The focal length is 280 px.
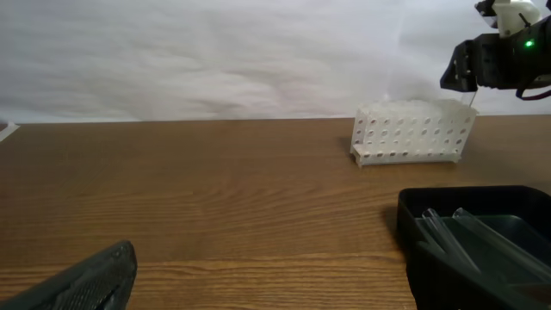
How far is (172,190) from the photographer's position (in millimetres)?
411

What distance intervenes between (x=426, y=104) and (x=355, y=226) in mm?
257

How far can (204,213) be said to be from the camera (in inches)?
14.49

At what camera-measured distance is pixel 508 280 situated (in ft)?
0.917

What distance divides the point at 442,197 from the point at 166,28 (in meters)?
0.538

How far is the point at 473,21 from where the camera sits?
1.804 ft

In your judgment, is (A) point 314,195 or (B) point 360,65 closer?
(A) point 314,195

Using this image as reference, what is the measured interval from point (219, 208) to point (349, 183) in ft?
0.648

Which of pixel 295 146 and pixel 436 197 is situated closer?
pixel 436 197

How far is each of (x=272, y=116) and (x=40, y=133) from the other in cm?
49.2

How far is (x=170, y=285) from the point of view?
0.278 metres

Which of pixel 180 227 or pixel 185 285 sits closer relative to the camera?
pixel 185 285

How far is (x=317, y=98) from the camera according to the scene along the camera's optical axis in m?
0.615

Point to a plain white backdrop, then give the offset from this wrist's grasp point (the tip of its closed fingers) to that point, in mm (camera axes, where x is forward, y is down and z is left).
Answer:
(216,52), offset (458, -242, 106)

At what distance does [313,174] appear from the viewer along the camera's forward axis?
446mm

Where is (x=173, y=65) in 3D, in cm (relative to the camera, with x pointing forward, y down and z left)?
(56.3, -18.4, 19.4)

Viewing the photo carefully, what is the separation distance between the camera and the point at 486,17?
0.386m

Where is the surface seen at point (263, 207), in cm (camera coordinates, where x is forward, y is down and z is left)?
(38.0, 7.0, 0.7)
